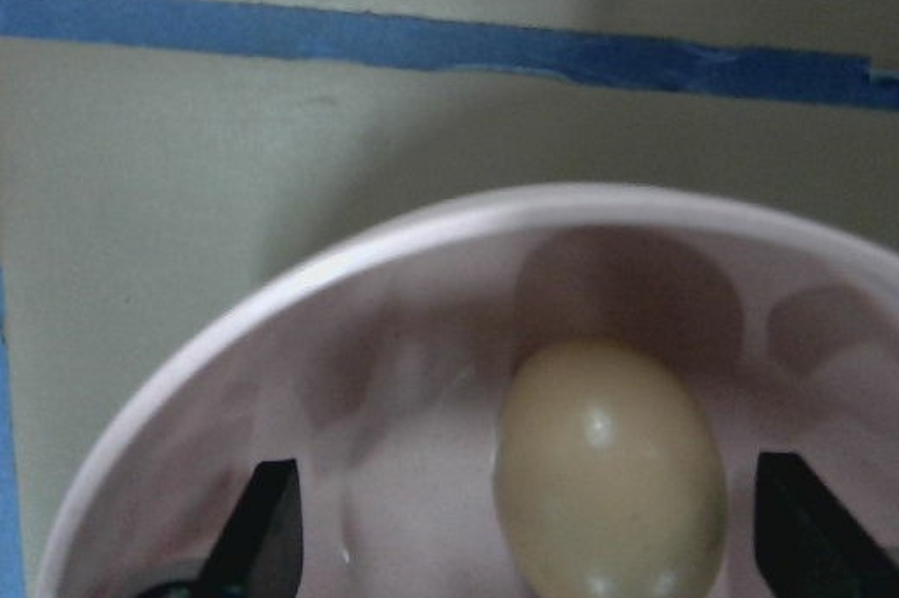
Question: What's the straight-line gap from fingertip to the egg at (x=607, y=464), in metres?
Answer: Approximately 0.029 metres.

